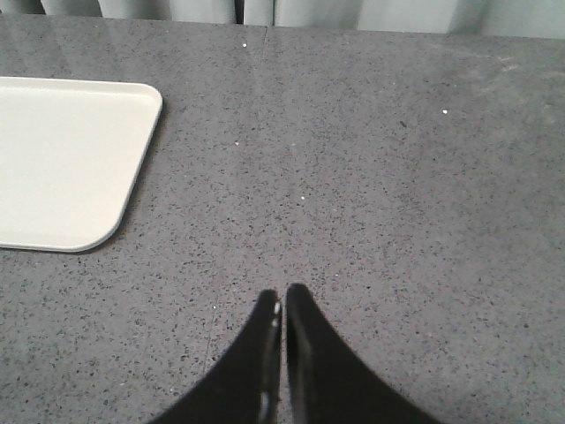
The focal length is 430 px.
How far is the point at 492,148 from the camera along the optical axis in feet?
1.482

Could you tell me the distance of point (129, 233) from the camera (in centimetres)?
37.9

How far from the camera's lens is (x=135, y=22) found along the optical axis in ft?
1.977

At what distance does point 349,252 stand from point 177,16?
0.449m

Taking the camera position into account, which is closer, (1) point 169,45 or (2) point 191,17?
(1) point 169,45

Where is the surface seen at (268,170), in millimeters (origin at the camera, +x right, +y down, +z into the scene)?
(-11, -31, 429)

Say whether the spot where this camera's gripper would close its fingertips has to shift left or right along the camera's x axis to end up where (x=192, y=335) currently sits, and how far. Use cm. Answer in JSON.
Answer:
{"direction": "left", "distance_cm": 6.8}

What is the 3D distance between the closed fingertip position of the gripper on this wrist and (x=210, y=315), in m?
0.230

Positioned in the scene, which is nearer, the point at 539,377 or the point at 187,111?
the point at 539,377

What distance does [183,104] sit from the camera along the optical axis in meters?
0.491

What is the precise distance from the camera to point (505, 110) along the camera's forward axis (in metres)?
0.490

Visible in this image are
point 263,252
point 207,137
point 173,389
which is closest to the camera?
point 173,389

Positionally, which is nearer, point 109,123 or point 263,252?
point 263,252

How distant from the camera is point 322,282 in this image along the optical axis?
0.352m

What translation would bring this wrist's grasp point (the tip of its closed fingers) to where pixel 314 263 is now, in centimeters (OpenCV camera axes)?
(2.6, 2.0, 24.6)

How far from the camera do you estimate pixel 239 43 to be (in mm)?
571

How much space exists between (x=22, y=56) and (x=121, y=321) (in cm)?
40.3

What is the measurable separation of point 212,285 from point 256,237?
5.8 centimetres

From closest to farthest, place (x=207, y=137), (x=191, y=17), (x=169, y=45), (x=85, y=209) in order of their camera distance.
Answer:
(x=85, y=209)
(x=207, y=137)
(x=169, y=45)
(x=191, y=17)

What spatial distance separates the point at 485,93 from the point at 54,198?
0.475 metres

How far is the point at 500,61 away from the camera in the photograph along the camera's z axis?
55.0 cm

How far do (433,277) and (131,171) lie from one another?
29.2 centimetres

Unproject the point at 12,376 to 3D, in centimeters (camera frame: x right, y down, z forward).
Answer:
(-18.5, 12.1, 30.3)

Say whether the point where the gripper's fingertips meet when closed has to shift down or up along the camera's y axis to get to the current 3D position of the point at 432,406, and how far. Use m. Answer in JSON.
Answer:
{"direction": "down", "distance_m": 0.106}

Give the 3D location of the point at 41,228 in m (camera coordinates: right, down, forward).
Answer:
(-0.206, 0.023, 0.380)

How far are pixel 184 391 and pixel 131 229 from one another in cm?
14.9

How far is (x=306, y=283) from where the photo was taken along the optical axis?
1.150ft
